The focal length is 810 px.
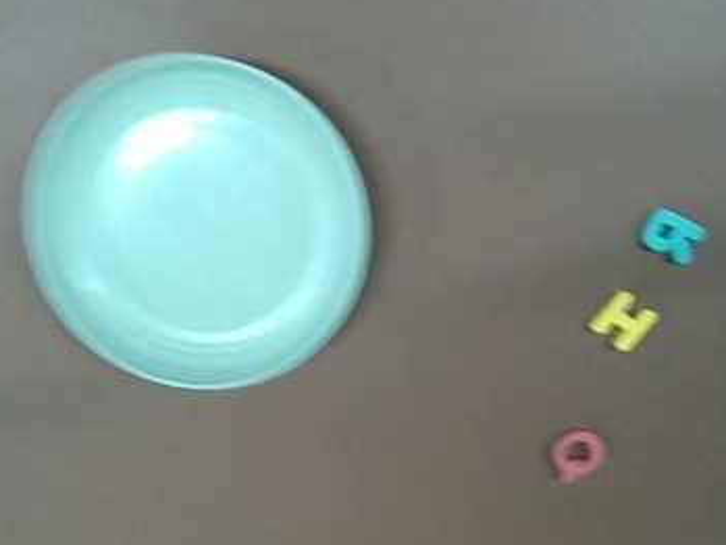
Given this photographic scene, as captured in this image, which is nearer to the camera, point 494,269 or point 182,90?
point 182,90

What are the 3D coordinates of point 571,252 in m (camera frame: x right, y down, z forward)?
(0.131, -0.012, 0.510)

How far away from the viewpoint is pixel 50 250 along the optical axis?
0.483m

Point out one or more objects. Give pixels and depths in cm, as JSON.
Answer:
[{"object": "mint plate", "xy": [194, 223], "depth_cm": 49.6}]

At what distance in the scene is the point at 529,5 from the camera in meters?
0.477

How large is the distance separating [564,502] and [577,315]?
135mm

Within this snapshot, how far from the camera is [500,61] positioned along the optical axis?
483 mm

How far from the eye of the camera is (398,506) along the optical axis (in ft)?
1.797

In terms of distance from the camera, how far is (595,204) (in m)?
0.504

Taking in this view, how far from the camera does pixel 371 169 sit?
1.626 ft

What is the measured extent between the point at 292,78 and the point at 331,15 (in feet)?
0.137

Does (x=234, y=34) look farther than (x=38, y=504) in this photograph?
No

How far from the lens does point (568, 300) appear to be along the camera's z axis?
517 mm

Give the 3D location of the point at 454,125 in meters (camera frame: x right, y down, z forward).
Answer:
(0.055, -0.087, 0.491)

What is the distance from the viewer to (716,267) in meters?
0.515

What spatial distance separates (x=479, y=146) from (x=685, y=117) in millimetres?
125

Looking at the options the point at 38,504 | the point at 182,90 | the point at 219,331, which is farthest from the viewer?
the point at 38,504

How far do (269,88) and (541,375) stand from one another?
25.0 centimetres
